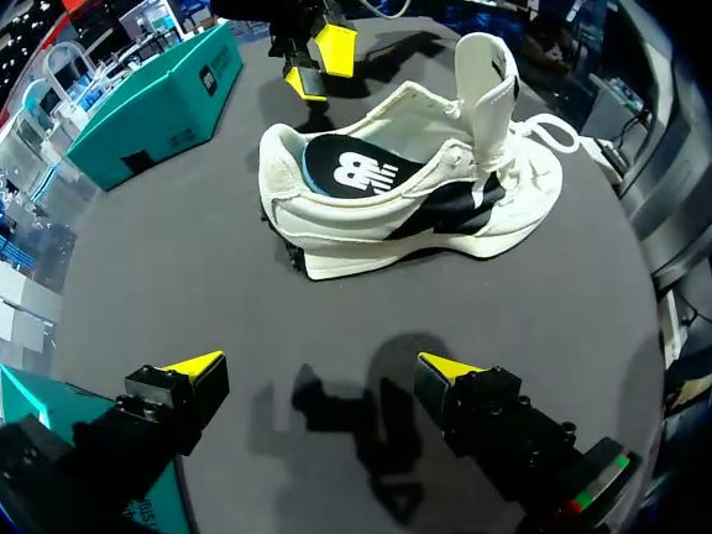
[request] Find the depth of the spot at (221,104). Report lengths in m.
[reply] 0.369 meters
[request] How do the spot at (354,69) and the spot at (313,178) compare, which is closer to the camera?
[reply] the spot at (313,178)
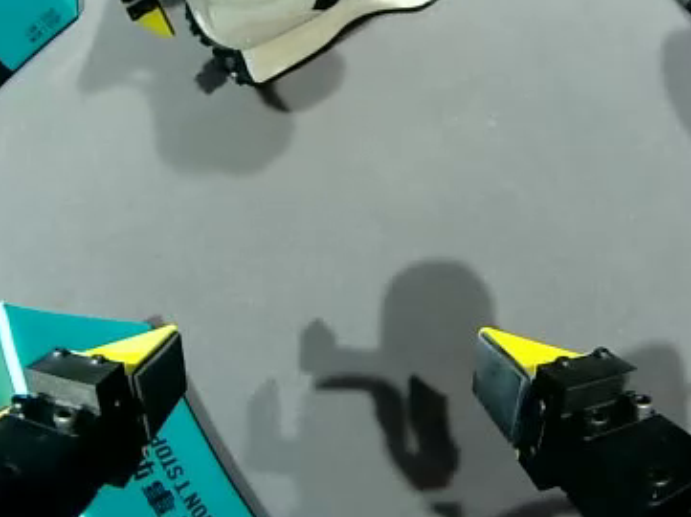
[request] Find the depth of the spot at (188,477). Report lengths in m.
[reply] 0.211 meters
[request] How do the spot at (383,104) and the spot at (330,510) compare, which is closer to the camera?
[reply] the spot at (330,510)
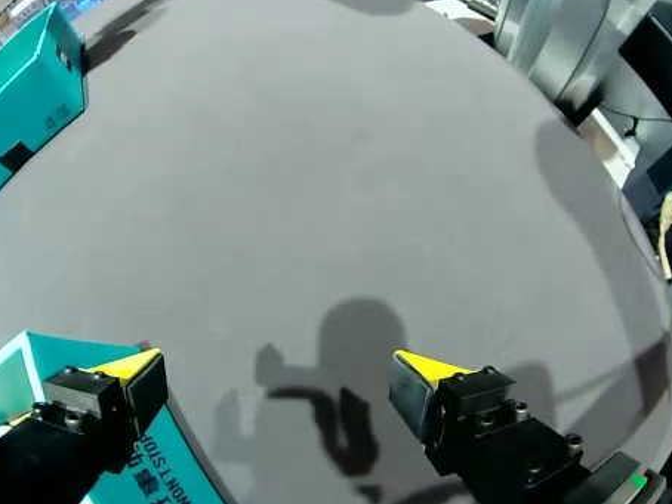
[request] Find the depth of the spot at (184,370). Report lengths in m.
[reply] 0.242 meters
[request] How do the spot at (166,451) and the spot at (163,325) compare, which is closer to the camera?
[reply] the spot at (166,451)
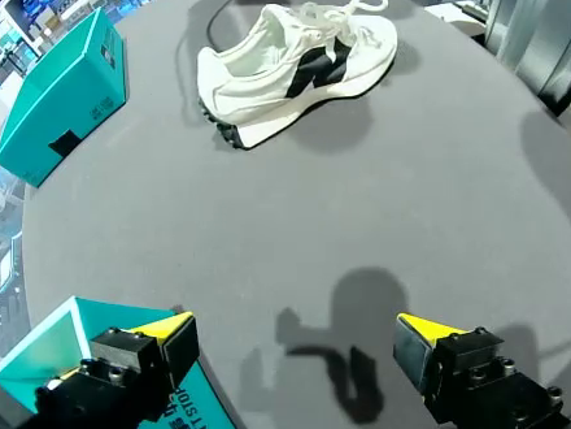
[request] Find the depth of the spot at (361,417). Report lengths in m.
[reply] 0.202 meters
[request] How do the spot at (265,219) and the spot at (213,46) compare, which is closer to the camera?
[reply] the spot at (265,219)
